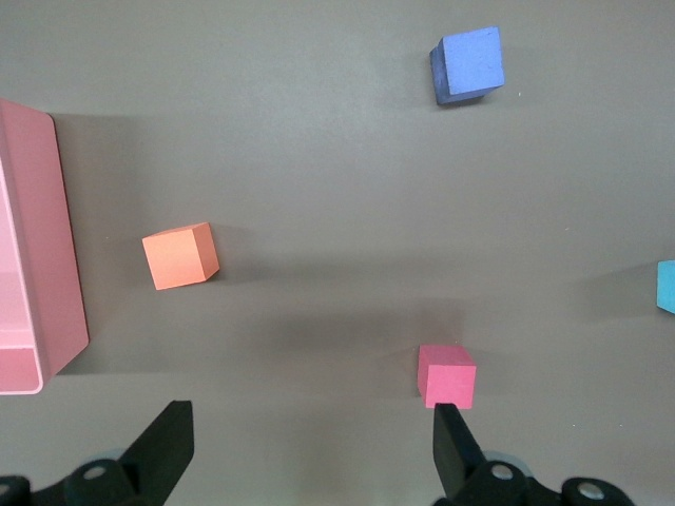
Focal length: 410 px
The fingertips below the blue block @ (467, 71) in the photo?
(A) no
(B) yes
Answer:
B
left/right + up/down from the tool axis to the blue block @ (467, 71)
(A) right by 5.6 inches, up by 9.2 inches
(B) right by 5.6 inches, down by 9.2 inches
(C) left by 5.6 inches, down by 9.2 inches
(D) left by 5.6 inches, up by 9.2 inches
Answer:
A
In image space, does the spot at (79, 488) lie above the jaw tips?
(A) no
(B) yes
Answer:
A
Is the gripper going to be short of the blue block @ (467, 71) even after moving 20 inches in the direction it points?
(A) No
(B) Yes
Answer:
A
